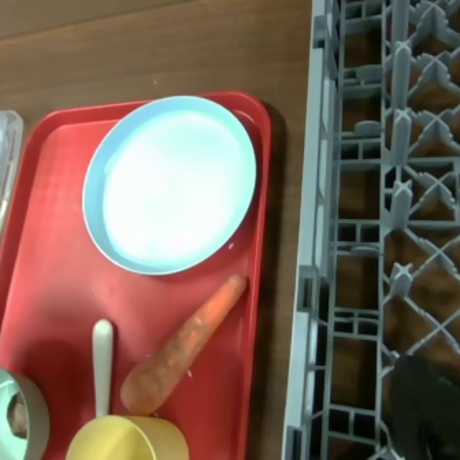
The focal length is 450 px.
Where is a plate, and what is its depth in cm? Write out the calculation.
Location: (170, 184)
Edge pixels: (127, 268), (210, 102)
Size in the image = sqrt((210 - 127)**2 + (268 - 102)**2) = 186 px
Physical size ~ 18.1 cm
Distance = focal length * physical size / size in the image = 450 * 18.1 / 186 = 43.8 cm
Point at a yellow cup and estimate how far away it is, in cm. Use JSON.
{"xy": [115, 438], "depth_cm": 33.0}
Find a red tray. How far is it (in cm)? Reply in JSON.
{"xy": [60, 288], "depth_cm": 46.7}
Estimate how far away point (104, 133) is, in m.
0.505
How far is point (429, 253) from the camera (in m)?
0.330
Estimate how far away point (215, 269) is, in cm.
40.3
